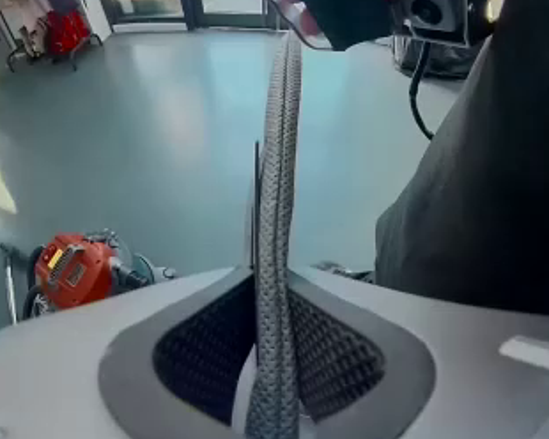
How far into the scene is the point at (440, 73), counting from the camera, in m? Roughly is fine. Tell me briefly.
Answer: Around 1.7 m.
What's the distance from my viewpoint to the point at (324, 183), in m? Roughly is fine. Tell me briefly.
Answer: Around 1.3 m.
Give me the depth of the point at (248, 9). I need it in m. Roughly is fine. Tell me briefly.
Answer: 1.8 m, roughly.
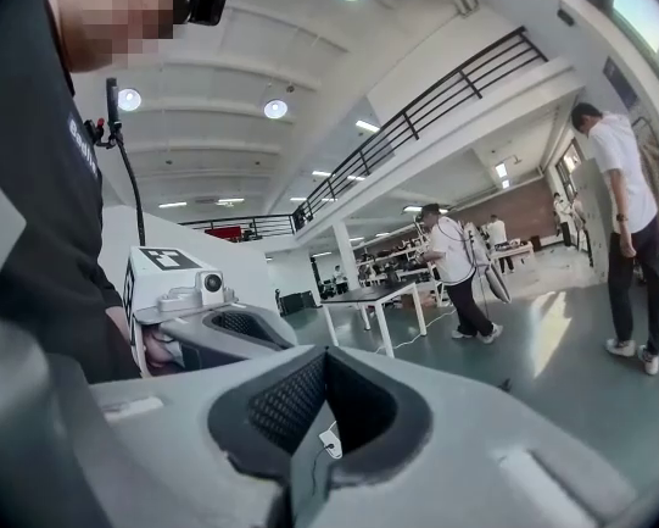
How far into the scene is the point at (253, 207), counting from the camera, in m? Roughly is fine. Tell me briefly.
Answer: Around 8.6 m.
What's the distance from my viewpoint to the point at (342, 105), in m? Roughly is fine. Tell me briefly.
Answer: Around 3.6 m.
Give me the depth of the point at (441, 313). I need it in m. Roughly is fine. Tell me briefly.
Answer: 2.7 m, roughly.
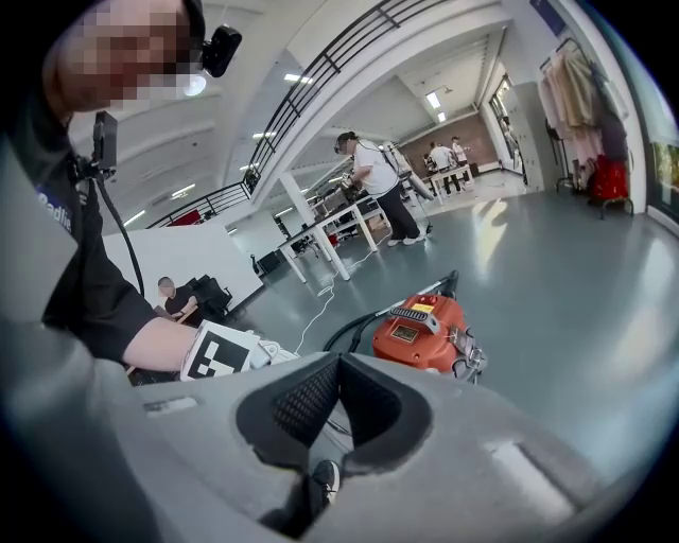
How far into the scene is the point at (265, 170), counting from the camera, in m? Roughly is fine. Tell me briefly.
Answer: Around 3.7 m.
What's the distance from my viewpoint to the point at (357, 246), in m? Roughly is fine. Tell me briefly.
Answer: Around 3.0 m.
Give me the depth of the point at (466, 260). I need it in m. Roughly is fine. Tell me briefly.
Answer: 1.1 m, roughly.
